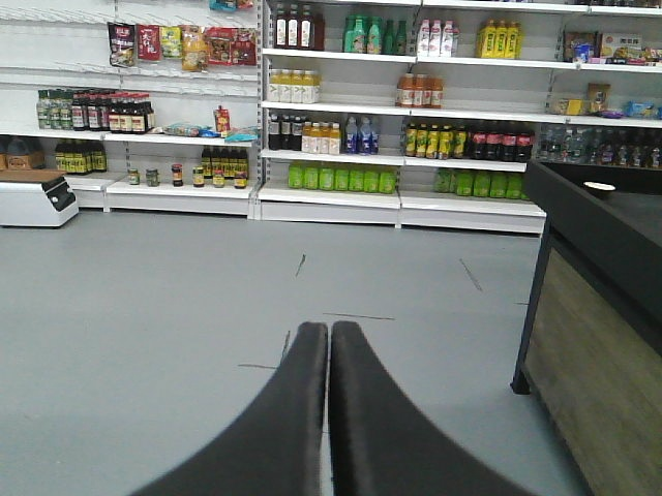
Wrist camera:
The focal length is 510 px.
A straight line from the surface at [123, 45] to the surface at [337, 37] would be 1.34 m long.
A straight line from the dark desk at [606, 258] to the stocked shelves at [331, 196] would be 2.28 m long.
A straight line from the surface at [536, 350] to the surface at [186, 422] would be 1.03 m long.
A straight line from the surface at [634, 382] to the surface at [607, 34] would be 2.72 m long.
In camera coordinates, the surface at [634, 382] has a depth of 1.01 m.
